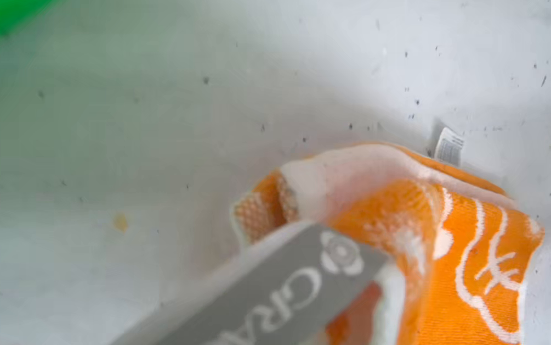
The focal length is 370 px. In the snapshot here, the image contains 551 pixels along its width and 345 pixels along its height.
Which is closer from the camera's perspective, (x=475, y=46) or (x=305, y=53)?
(x=305, y=53)

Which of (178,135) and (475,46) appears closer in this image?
(178,135)

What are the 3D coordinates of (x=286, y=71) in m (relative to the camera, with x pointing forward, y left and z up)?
(0.199, -0.007, 0.050)

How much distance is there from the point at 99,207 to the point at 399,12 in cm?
18.9

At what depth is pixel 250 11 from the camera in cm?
19.5

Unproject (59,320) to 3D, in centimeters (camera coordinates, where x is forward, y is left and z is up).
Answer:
(16.9, 8.3, -5.5)

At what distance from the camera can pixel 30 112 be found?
17.0cm

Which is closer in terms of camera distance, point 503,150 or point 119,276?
point 119,276

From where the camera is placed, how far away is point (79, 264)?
0.17 m

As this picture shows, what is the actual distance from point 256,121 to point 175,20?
55 mm

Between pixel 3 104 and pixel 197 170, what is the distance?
7.2cm

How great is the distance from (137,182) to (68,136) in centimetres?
3.0

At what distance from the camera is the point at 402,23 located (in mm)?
221

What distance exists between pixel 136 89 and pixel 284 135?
68mm

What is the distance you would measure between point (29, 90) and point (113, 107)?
2.8 cm

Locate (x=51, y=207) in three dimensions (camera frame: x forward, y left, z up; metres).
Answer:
(0.170, 0.085, -0.013)

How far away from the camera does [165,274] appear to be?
7.07 inches

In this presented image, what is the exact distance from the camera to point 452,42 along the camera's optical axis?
0.23 metres

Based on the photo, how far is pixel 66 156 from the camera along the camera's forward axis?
0.17 meters

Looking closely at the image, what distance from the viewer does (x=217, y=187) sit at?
187 mm

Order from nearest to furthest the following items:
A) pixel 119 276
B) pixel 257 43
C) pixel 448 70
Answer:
pixel 119 276 → pixel 257 43 → pixel 448 70

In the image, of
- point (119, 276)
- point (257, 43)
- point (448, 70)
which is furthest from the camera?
point (448, 70)

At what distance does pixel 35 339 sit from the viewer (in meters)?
0.17
